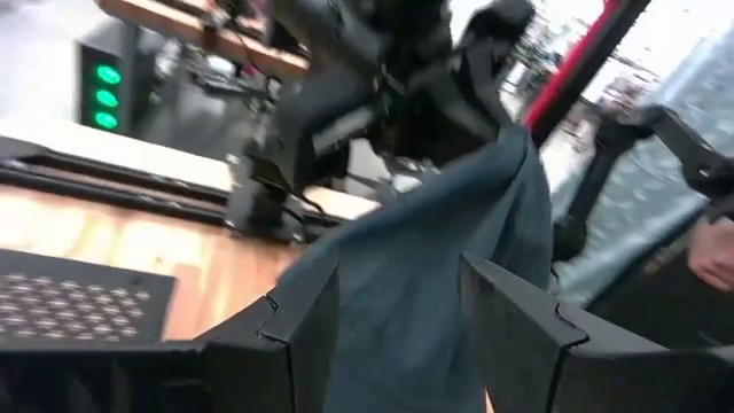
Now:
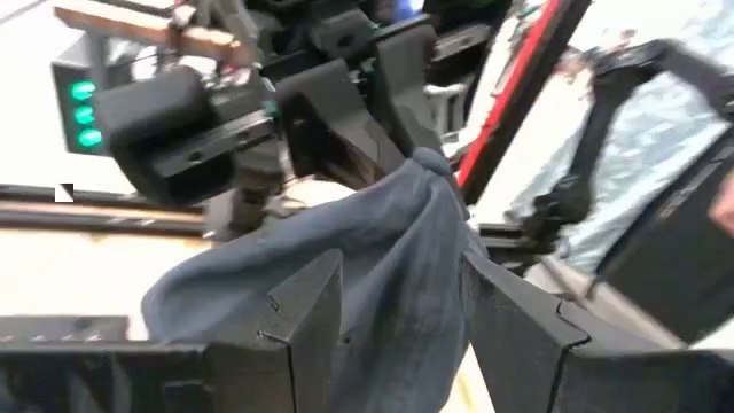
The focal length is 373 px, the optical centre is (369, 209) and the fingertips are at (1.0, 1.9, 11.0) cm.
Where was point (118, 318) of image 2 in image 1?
[169, 278]
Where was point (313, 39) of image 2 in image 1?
[418, 52]
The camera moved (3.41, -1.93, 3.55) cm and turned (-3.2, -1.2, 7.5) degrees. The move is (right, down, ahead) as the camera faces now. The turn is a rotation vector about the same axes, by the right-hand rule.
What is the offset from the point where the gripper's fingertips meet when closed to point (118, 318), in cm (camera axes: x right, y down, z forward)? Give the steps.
Match in image 1: (169, 278)
Lens distortion: small
Without the rotation = (169, 278) rotated by (3.2, 1.2, -7.5) degrees = (190, 280)
Disparity in x = 190 - 118 = 72 px
Pixels from centre = 190 - 369 = -179 px
Depth = (focal length × move right - pixels from centre × move ahead) / disparity = (373 × 3.41 - (-179) × 3.55) / 72 = (1271.93 - (-635.45)) / 72 = 1907.38 / 72 = 26.5 cm
Right of the camera ≈ -18.1 cm
Down from the camera ≈ 7.8 cm
Offset = (right, down, depth) - fingertips = (-18.1, 7.8, 26.5) - (1.0, 1.9, 11.0) = (-19.1, 5.9, 15.5) cm
Is that point where the fingertips would close? no
